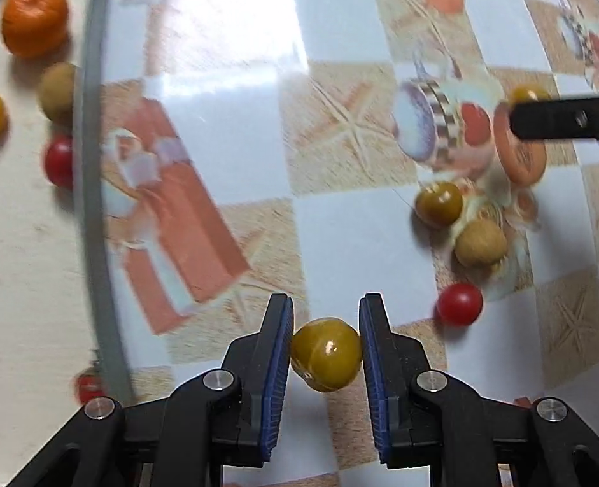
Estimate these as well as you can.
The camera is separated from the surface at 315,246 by 17.6 centimetres.
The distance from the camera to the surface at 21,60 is 15.2 centimetres.
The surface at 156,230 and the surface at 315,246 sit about 7.1 centimetres from each other.
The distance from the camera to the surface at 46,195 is 15.3 centimetres.
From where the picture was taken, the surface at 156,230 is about 16.5 centimetres away.
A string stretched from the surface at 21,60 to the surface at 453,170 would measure 23.9 centimetres.
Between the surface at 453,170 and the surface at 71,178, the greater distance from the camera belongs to the surface at 453,170.
